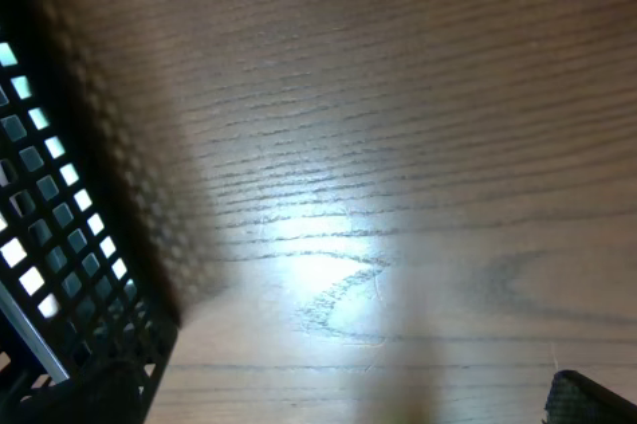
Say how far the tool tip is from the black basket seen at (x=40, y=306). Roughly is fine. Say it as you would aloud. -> thirteen centimetres
